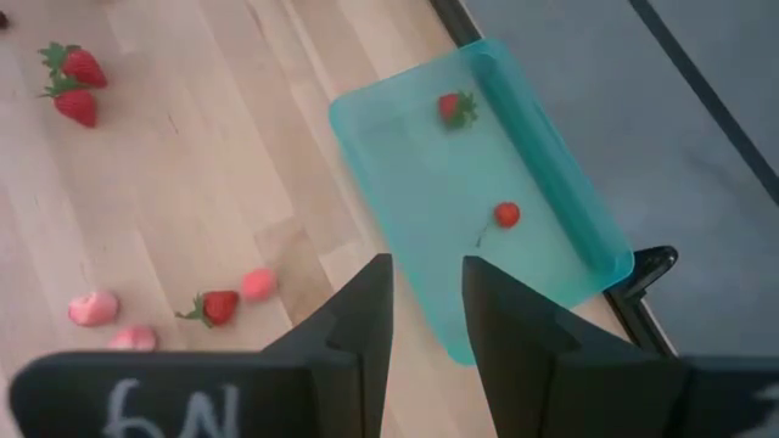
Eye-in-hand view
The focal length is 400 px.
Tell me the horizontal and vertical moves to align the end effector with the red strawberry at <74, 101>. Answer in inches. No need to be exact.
left by 12 inches, up by 1 inch

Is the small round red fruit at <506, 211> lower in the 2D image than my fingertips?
no

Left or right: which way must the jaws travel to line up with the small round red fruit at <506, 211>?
right

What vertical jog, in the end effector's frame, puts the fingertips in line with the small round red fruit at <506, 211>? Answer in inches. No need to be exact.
down by 3 inches

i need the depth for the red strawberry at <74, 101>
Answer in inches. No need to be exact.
15 inches

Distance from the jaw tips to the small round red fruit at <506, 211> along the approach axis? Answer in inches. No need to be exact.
11 inches

